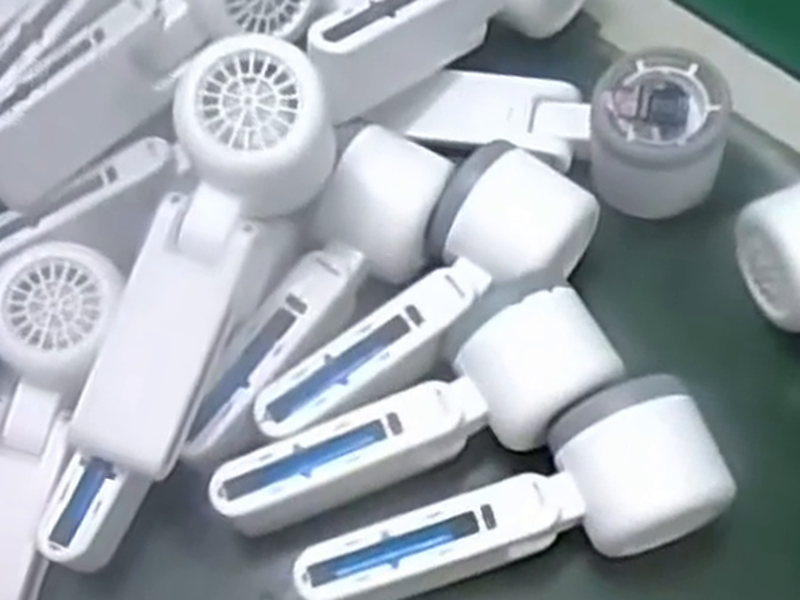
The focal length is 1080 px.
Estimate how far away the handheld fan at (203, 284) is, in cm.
41.4
